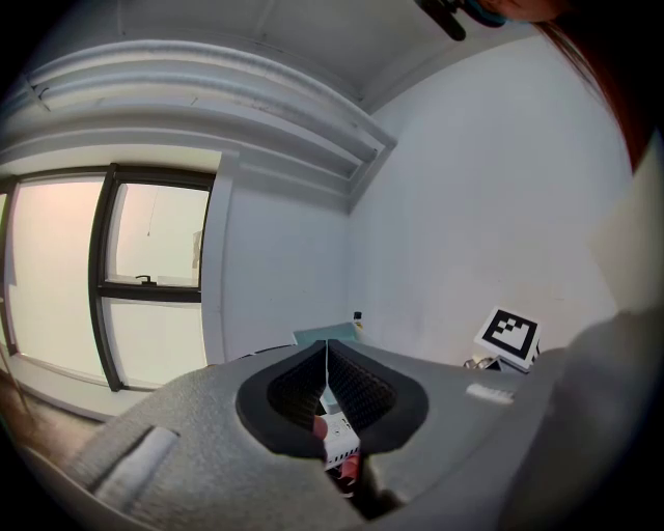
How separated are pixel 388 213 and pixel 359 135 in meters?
0.656

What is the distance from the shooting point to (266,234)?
3.144 feet

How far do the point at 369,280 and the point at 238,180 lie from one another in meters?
1.125

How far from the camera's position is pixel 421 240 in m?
0.817

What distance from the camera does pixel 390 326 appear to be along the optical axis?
3.084 ft

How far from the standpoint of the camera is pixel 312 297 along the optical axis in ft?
3.720

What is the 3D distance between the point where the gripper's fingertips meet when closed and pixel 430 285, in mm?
841

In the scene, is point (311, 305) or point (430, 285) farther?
point (311, 305)

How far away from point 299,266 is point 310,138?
3.228 feet

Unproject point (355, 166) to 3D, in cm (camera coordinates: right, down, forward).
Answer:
(22.2, -89.5, 129.4)

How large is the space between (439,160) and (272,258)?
119.2 cm

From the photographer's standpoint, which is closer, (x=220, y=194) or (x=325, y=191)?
(x=220, y=194)

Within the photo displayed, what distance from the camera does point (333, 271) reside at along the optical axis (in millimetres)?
1242

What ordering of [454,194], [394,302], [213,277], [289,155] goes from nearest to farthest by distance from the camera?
[454,194]
[213,277]
[394,302]
[289,155]

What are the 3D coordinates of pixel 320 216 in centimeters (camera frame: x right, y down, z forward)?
(-8.6, -37.3, 119.1)

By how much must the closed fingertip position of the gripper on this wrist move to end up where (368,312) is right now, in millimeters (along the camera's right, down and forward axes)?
(269, 305, 995)

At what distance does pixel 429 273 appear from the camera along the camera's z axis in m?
0.771

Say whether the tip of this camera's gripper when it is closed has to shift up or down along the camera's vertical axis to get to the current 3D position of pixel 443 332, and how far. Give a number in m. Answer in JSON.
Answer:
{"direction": "down", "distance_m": 0.300}

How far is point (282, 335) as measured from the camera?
991mm

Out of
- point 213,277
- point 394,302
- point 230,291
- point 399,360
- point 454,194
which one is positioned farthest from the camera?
point 394,302

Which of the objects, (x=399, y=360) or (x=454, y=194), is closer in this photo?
(x=399, y=360)

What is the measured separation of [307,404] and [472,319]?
85.2 centimetres

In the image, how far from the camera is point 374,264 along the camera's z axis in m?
1.100

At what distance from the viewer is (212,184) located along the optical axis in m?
0.944

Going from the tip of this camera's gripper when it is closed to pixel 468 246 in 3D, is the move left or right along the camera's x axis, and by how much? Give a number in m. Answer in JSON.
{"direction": "right", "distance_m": 0.649}

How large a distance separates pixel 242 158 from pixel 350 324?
1.174 meters

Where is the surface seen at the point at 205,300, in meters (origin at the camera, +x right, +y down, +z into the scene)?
(-0.694, 0.202, 0.725)
